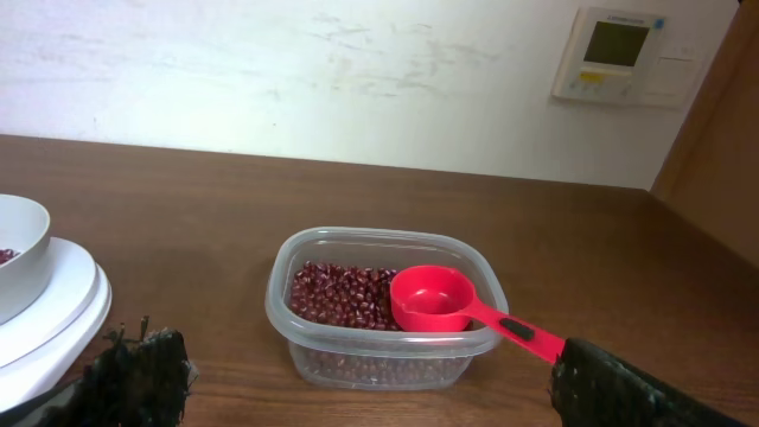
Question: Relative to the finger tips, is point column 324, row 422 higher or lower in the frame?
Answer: In the frame, point column 324, row 422 appears lower than the finger tips.

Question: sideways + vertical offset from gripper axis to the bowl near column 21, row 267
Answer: Move the gripper 21.6 cm left and 5.5 cm down.

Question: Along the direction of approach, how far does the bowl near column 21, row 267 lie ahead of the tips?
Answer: Looks like 12.3 cm.

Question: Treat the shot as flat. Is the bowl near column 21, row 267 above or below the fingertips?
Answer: The bowl near column 21, row 267 appears above the fingertips in the shot.

